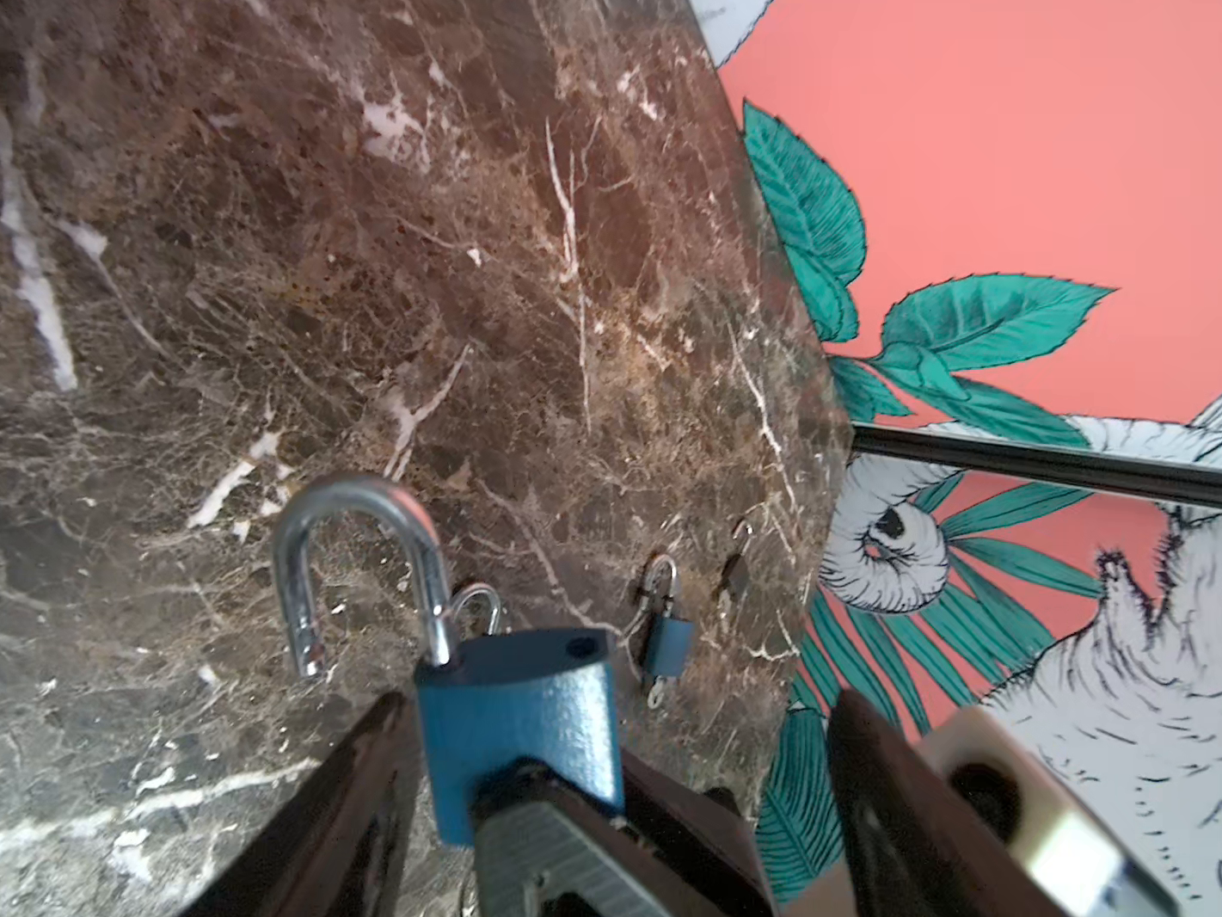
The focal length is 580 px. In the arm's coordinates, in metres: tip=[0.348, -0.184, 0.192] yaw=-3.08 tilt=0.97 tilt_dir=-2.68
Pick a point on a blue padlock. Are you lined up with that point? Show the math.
Blue padlock: pixel (520, 733)
Where the gripper would land if it went straight down: (525, 678)
Gap right in the image ~ -0.001 m
Gap up in the image ~ -0.010 m
Image right, in the arm's axes = (cos(yaw), sin(yaw)) = (cos(-3.08), sin(-3.08)) = (-0.998, -0.062)
Image up, in the arm's axes = (-sin(yaw), cos(yaw)) = (0.062, -0.998)
Move = gap right * image right + gap up * image up = -0.001 * (-0.998, -0.062) + (-0.010) * (0.062, -0.998) = (0.000, 0.010) m
Target = tip + move = (0.348, -0.184) + (0.000, 0.010) = (0.348, -0.174) m
Length of the move = sqrt(0.000**2 + 0.010**2) = 0.010 m
Lined up (within 0.02 m)? 0.010 < 0.02, so yes
